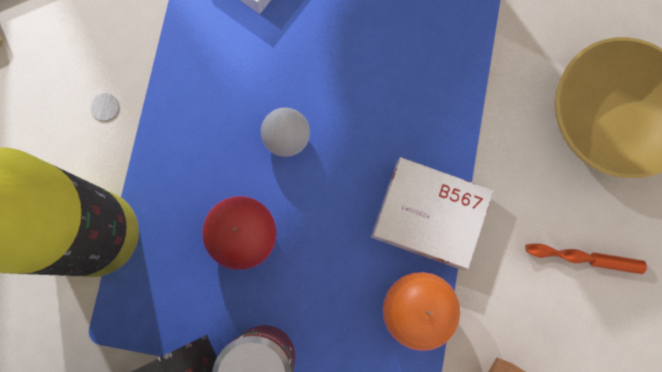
| the coin at x=104, y=107 camera depth (centimetres) | 60 |
| distance from camera to the bowl at x=623, y=108 (centimetres) | 61 |
| point x=124, y=252 depth from viewpoint (centimetres) | 56 |
| the box at x=432, y=214 distance from lens (centimetres) | 57 |
| point x=11, y=96 depth value (centimetres) | 60 |
